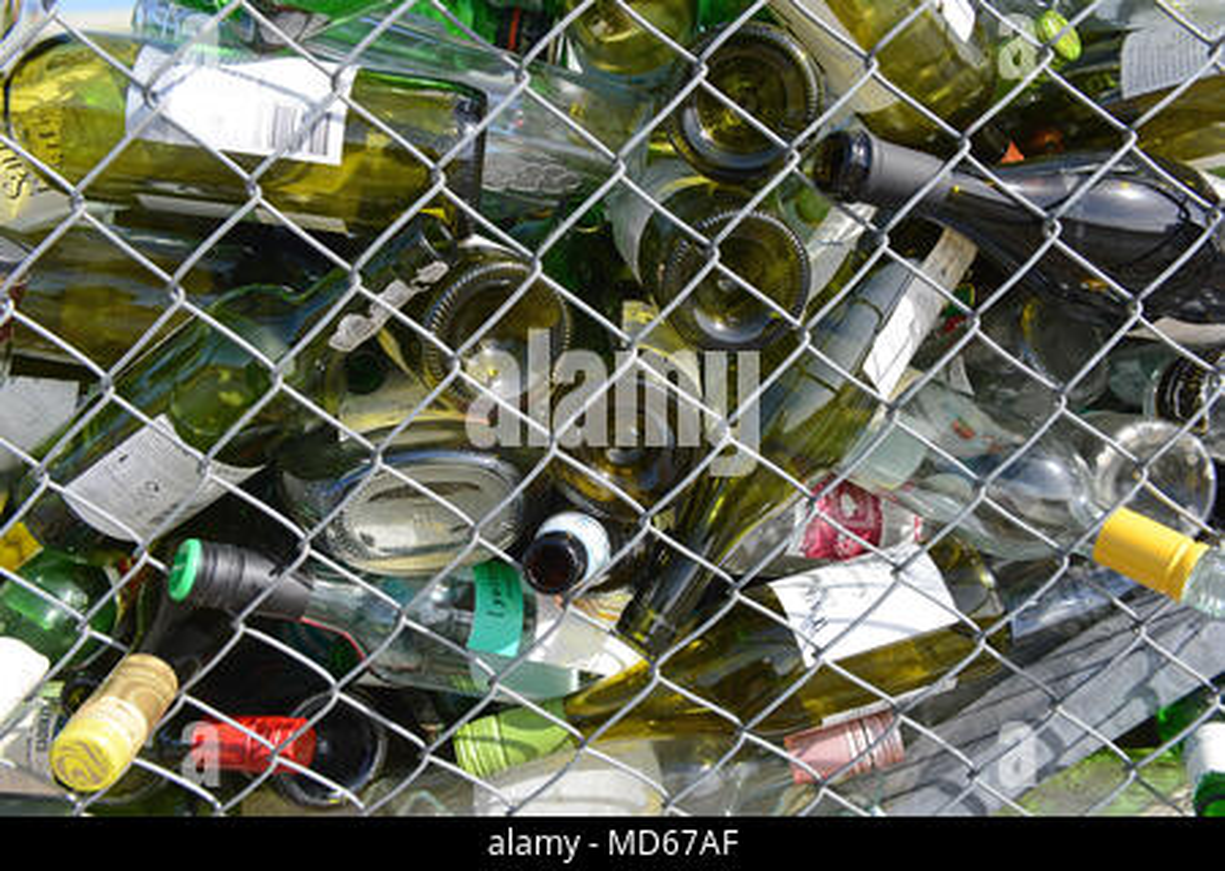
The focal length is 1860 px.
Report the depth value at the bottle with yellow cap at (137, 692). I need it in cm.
Approx. 77.1 cm

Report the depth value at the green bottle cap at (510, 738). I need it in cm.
Approx. 89.4 cm

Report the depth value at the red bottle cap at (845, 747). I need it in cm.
Approx. 90.0 cm

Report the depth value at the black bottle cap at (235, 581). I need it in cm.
Approx. 79.6 cm

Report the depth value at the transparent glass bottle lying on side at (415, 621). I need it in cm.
Approx. 89.6 cm

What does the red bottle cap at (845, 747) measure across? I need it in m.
Approx. 0.024 m

